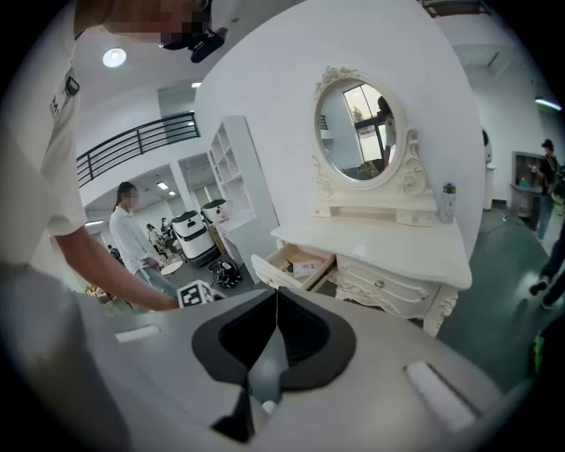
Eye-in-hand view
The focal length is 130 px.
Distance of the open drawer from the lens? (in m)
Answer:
0.75 m
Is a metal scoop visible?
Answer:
No
